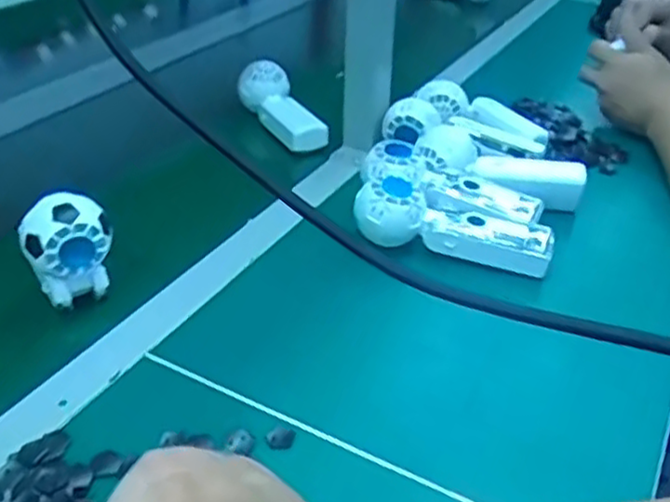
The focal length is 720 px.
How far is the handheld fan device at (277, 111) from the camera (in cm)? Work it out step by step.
Edges: (249, 63), (316, 150)
Physical span ~ 13.2 cm
Span in the image = sqrt((316 - 249)**2 + (150 - 63)**2) = 110 px
Distance from the camera = focal length * physical span / span in the image = 720 * 13.2 / 110 = 86.4 cm
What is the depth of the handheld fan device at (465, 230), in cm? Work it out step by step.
Edges: (355, 199), (549, 265)
Physical span ~ 18.1 cm
Span in the image = sqrt((549 - 355)**2 + (265 - 199)**2) = 205 px
Distance from the camera = focal length * physical span / span in the image = 720 * 18.1 / 205 = 63.6 cm
